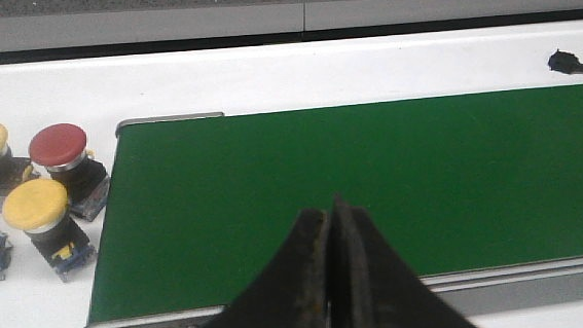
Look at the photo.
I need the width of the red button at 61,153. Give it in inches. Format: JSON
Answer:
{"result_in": 1.5}
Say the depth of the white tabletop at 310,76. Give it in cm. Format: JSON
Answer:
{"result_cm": 52.4}
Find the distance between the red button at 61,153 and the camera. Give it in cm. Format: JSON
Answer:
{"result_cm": 35.3}
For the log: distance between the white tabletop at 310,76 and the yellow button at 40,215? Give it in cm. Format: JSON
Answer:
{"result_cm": 28.2}
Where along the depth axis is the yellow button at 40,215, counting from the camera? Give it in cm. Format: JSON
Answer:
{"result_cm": 31.9}
